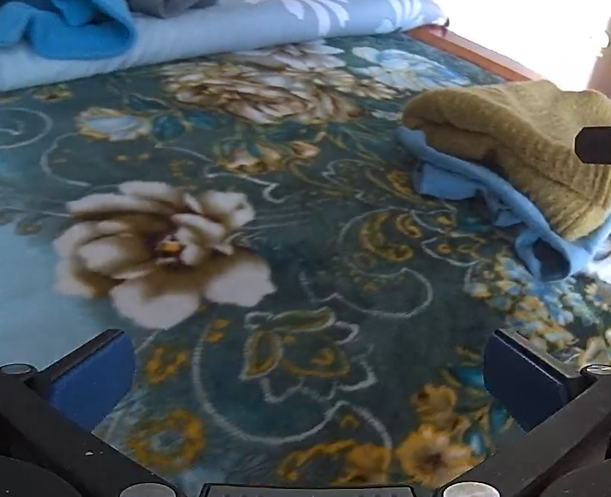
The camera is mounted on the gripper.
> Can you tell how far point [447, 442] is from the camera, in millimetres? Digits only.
285
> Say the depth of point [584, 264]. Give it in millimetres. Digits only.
420
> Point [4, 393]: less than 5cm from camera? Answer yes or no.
No.
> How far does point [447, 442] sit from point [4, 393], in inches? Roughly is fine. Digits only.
10
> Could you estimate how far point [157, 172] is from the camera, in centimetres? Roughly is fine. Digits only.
44
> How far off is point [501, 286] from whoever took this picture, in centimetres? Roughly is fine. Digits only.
41
